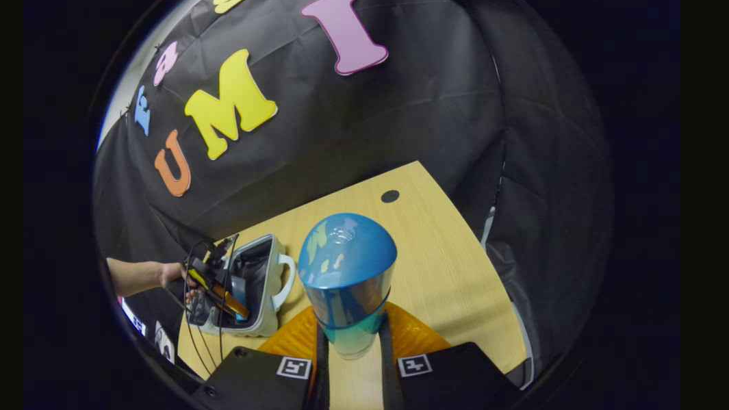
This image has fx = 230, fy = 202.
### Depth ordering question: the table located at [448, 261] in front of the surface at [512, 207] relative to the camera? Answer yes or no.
Yes.

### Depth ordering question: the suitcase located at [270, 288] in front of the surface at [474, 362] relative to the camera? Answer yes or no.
No.

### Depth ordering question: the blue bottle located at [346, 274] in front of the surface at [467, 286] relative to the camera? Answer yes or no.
Yes.

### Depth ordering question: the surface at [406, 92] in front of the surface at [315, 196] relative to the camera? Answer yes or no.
Yes.

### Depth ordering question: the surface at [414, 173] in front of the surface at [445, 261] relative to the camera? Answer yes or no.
No.

